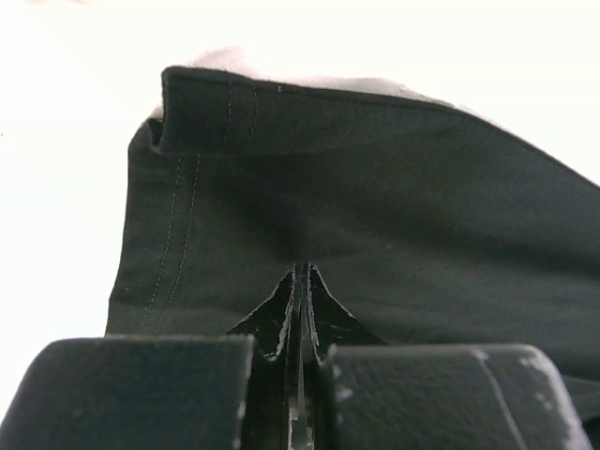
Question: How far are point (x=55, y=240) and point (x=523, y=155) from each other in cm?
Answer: Approx. 18.4 cm.

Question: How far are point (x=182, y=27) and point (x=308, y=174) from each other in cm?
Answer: Approx. 6.0 cm.

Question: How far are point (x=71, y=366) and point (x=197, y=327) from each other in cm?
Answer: Approx. 14.1 cm.

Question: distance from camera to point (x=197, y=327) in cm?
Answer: Approx. 16.7 cm.

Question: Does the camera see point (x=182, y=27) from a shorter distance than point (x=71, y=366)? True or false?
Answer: False.

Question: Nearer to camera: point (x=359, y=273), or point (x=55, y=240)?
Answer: Point (x=55, y=240).

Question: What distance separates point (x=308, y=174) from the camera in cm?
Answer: Approx. 13.3 cm.

